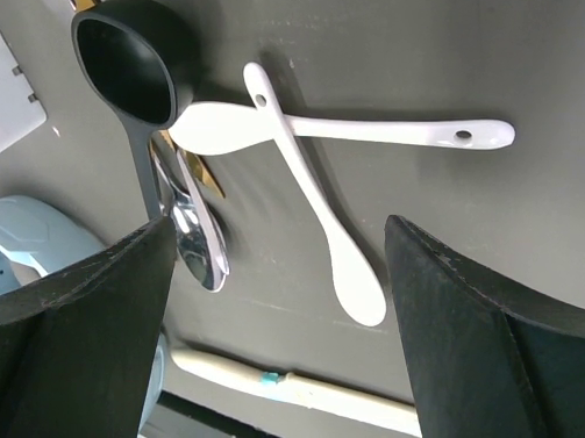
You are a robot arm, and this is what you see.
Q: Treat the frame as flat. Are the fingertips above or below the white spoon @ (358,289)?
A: Above.
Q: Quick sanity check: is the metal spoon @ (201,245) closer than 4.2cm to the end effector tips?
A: No.
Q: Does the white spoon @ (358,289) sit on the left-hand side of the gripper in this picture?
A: No.
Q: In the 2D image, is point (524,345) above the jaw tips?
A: No.
